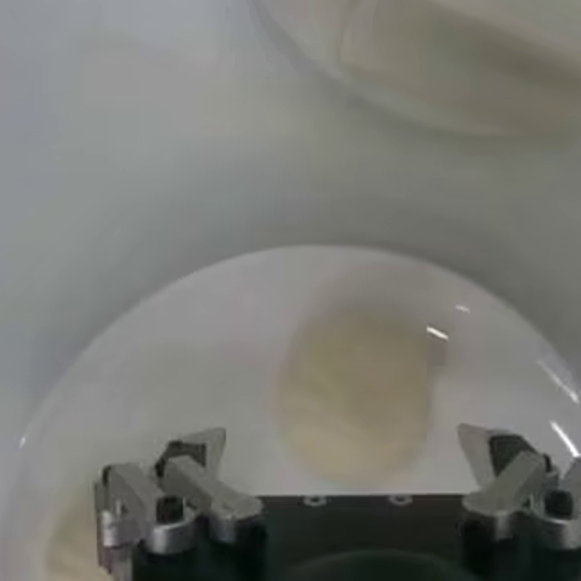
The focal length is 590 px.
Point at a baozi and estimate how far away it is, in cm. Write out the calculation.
Pixel: (354, 393)
Opposite edges: (345, 479), (364, 312)
Span in pixels = √((364 - 345)² + (479 - 312)²) = 168 px
True span ≈ 8.7 cm
Distance from the camera = focal length × true span / span in pixels = 590 × 8.7 / 168 = 30.6 cm
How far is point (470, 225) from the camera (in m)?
0.312
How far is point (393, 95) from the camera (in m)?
0.306
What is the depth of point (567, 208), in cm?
31.7
